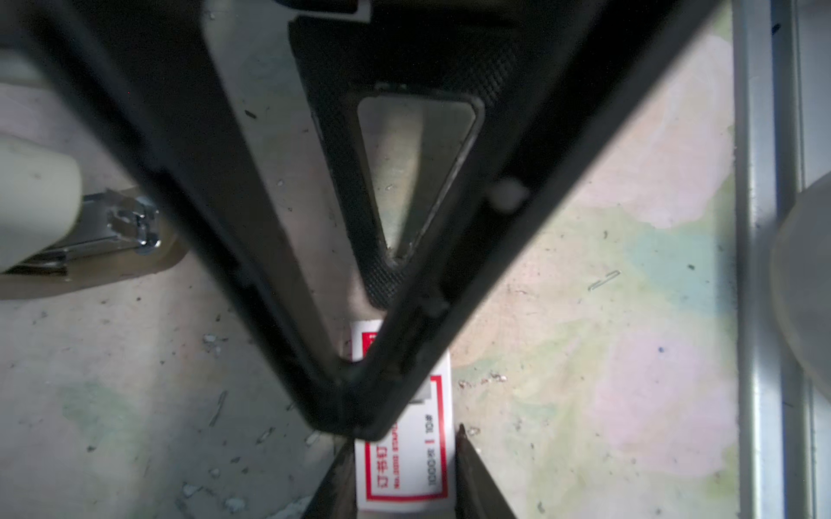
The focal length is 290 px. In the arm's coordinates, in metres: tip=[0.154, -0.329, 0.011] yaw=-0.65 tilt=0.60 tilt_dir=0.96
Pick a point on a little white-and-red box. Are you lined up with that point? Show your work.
Little white-and-red box: pixel (405, 472)
Spot straight below the gripper: (402, 451)
Gap right in the image ≈ 0.001 m
Gap up in the image ≈ -0.001 m
Image right, in the arm's axes = (cos(yaw), sin(yaw)) = (cos(-0.65), sin(-0.65)) = (0.796, -0.605)
Image up, in the arm's axes = (-sin(yaw), cos(yaw)) = (0.605, 0.796)
Move = gap right × image right + gap up × image up = 0.001 × (0.796, -0.605) + (-0.001) × (0.605, 0.796) = (0.000, -0.001) m
Goal = tip + move = (0.154, -0.329) + (0.000, -0.001) = (0.154, -0.330) m
Length of the move = √(0.000² + (-0.001)²) = 0.001 m
Lined up (within 0.02 m)? 0.001 < 0.02, so yes
